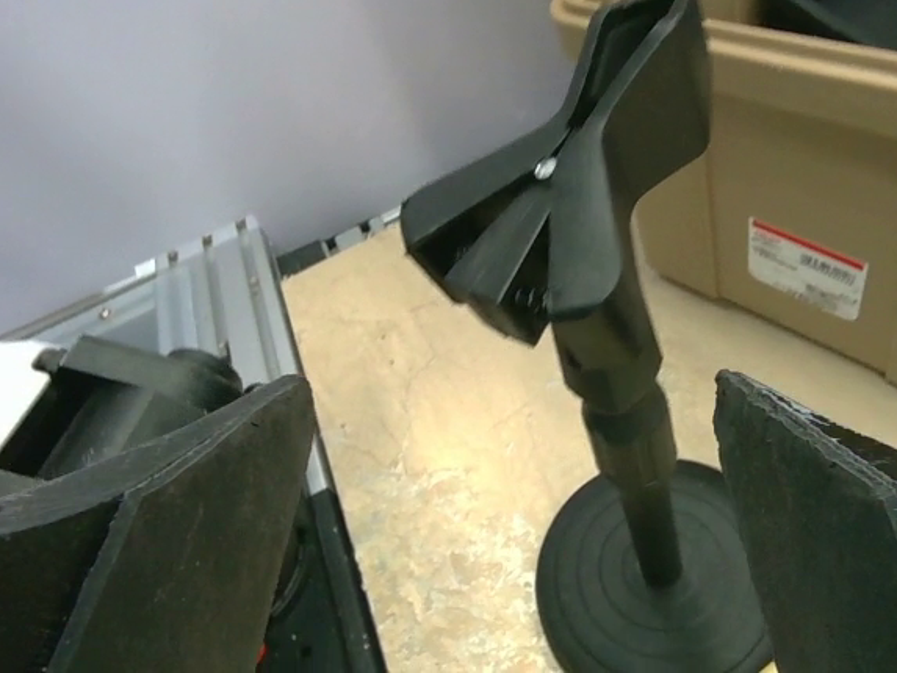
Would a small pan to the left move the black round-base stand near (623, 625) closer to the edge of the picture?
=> Yes.
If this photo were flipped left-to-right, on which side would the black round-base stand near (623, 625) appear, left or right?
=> Left.
